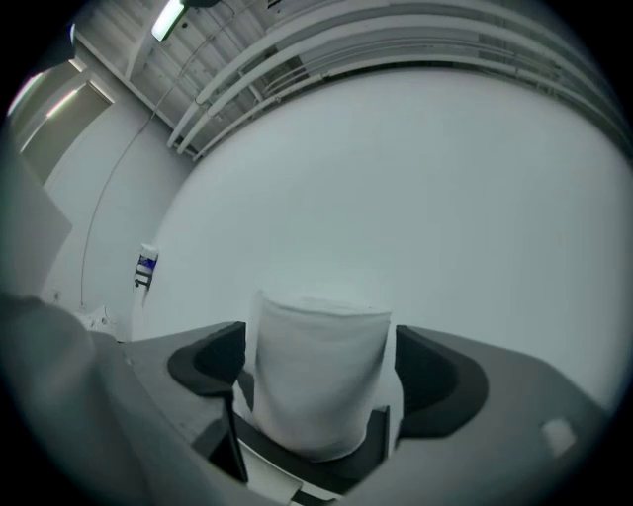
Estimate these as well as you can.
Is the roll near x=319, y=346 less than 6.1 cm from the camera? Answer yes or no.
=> no
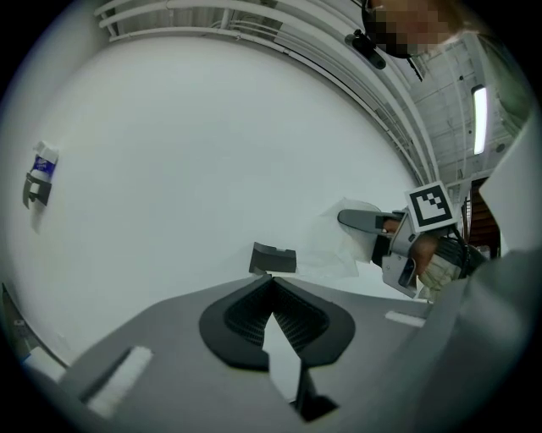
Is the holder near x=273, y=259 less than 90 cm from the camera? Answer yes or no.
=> yes
